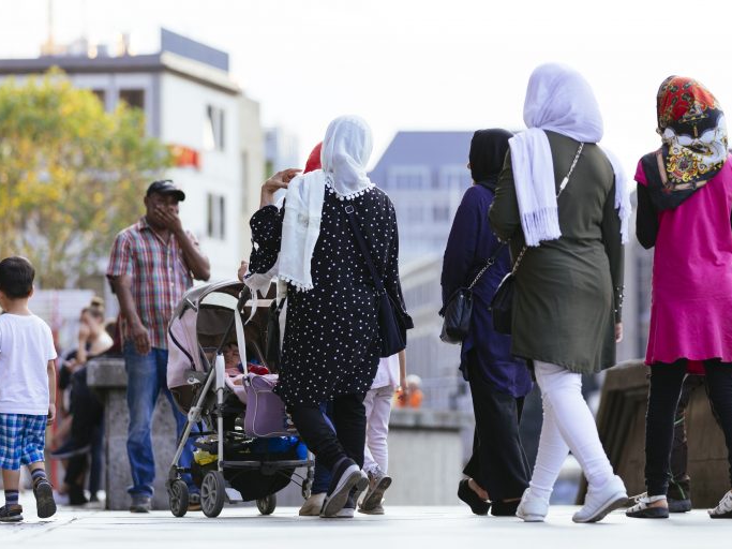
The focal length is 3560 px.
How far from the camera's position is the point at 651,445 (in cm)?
1630

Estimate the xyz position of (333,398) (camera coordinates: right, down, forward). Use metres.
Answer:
(-0.16, 0.61, 17.52)

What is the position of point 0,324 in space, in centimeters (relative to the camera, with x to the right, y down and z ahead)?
(-186, 25, 1808)

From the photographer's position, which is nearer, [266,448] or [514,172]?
[514,172]

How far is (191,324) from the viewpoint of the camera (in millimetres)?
19861

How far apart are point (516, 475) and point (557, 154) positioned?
277cm

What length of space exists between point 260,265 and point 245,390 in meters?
1.08

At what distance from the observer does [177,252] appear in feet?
75.5

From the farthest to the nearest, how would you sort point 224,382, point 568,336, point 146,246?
1. point 146,246
2. point 224,382
3. point 568,336

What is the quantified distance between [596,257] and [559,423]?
0.82 metres

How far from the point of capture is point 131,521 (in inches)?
685

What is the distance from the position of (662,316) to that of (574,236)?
0.96 metres

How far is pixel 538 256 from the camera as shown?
15.4 meters

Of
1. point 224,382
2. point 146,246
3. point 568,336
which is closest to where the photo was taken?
point 568,336

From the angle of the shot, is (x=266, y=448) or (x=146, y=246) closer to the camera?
(x=266, y=448)

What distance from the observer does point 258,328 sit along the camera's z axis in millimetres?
20235

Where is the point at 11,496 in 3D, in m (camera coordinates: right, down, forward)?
(-1.75, 1.10, 17.55)

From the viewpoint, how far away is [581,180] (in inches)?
615

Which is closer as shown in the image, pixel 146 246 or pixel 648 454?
pixel 648 454

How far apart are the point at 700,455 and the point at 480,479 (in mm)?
6162

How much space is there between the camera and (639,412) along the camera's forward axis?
91.0ft

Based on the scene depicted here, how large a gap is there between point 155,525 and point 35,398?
7.09 ft

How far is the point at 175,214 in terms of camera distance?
2255 centimetres
